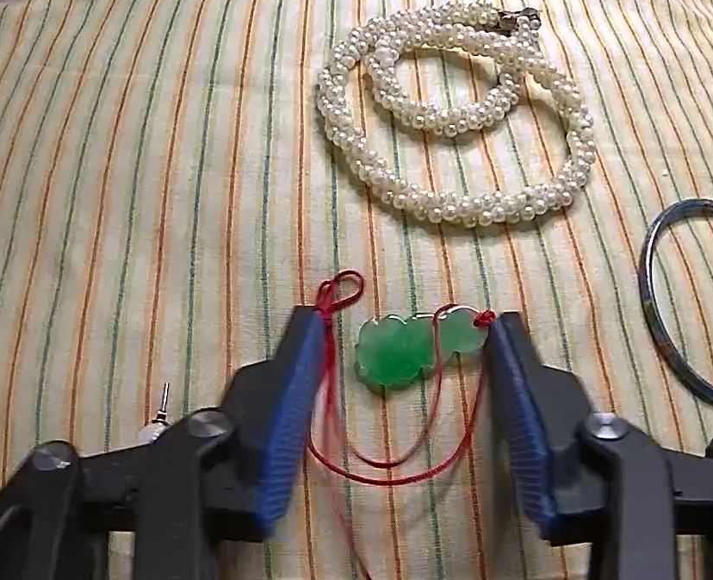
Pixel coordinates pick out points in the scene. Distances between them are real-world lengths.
The straight-line distance between point 506,150 and point 30,148 is 0.15m.
From the lens, point 72,383 is about 0.12m away.
Looking through the camera, point 320,508 is about 0.11m away.
The distance between the lens and point 109,319 is 0.12m.
Going straight from point 109,319 to point 532,291 covers 0.11m.
The distance from the camera to point 506,150 comes out to 0.15m.
